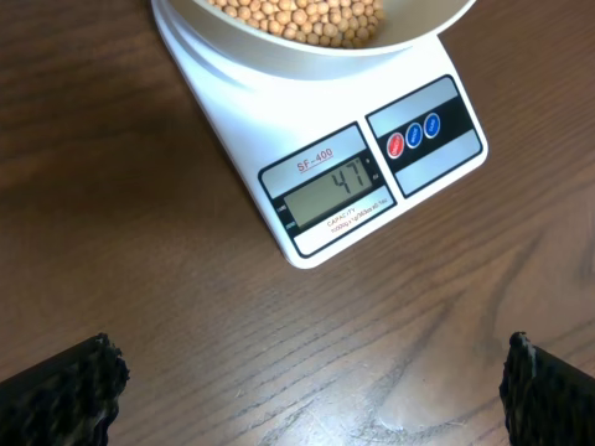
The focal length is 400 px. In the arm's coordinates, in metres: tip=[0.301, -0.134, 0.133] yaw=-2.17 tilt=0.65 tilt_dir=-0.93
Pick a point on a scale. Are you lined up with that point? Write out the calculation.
Scale: at (347, 146)
Where the gripper would land if lowered vertically: (257, 318)
Offset right in the picture ~ 0.047 m
Offset up in the picture ~ 0.098 m
Picture right, in the arm's axes = (cos(yaw), sin(yaw)) = (cos(-2.17), sin(-2.17)) = (-0.564, -0.826)
Picture up, in the arm's axes = (-sin(yaw), cos(yaw)) = (0.826, -0.564)
Move = offset right * picture right + offset up * picture up = 0.047 * (-0.564, -0.826) + 0.098 * (0.826, -0.564) = (0.054, -0.094) m
Target = tip + move = (0.301, -0.134) + (0.054, -0.094) = (0.355, -0.228) m
Length of the move = sqrt(0.054**2 + (-0.094)**2) = 0.108 m
Lined up (within 0.02 m)? 0.108 >= 0.02, so no
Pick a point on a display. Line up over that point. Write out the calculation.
Display: at (345, 181)
Where the gripper would land if lowered vertically: (257, 318)
Offset right in the picture ~ 0.046 m
Offset up in the picture ~ 0.078 m
Picture right, in the arm's axes = (cos(yaw), sin(yaw)) = (cos(-2.17), sin(-2.17)) = (-0.564, -0.826)
Picture up, in the arm's axes = (-sin(yaw), cos(yaw)) = (0.826, -0.564)
Move = offset right * picture right + offset up * picture up = 0.046 * (-0.564, -0.826) + 0.078 * (0.826, -0.564) = (0.038, -0.082) m
Target = tip + move = (0.301, -0.134) + (0.038, -0.082) = (0.339, -0.216) m
Length of the move = sqrt(0.038**2 + (-0.082)**2) = 0.090 m
Lined up to begin with (within 0.02 m)? 0.090 >= 0.02, so no
